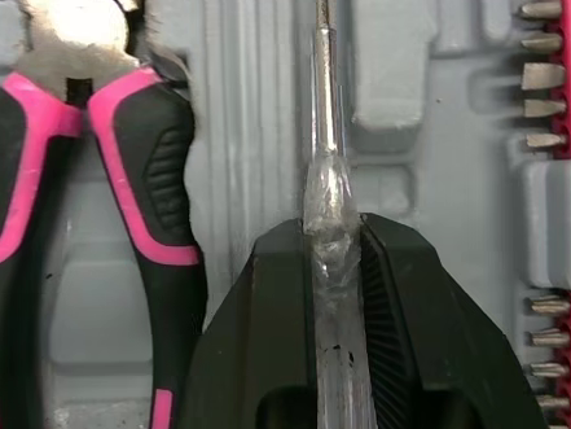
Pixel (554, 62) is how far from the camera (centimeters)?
11.6 cm

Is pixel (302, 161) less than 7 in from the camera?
yes

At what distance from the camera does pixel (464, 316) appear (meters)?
0.068 m

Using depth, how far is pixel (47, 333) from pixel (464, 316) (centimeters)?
10.2 cm

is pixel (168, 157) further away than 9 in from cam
no

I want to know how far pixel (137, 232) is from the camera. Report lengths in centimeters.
11.2 cm

